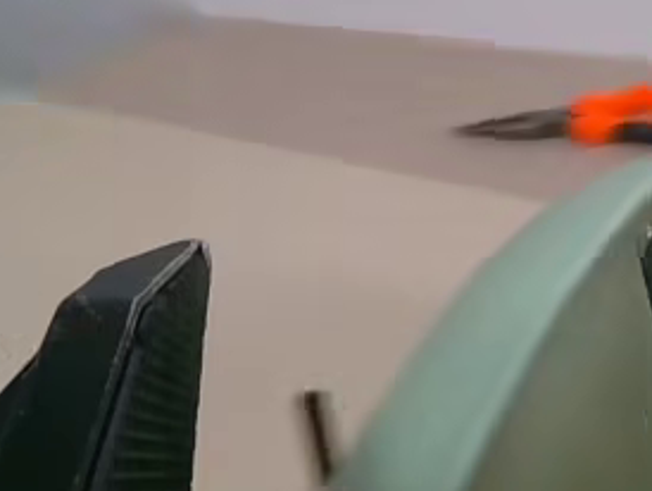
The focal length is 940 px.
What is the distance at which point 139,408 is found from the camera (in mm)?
72

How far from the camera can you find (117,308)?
0.254 ft

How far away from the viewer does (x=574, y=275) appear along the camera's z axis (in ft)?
0.357

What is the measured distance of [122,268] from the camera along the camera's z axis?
0.087 metres

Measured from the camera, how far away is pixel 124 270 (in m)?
0.086

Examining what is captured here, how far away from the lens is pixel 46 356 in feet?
0.240

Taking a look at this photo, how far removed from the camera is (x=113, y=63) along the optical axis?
2.691 ft

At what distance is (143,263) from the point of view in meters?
0.089
